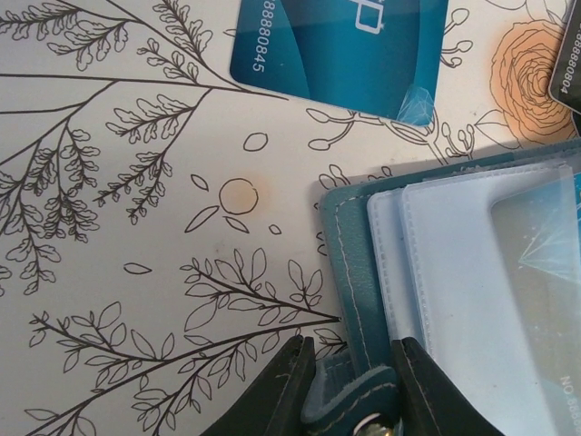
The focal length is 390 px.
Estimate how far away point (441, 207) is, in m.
0.099
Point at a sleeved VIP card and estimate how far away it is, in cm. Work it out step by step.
Location: (346, 54)
Edge pixels: (236, 35), (439, 63)
Apparent size = sqrt((439 - 236)^2 + (63 - 35)^2) = 205 px
Real size: about 5.4 cm
Depth = focal length * real size / apparent size = 390 * 5.4 / 205 = 10.3 cm
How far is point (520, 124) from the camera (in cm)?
11.6
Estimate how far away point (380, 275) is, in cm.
9.7
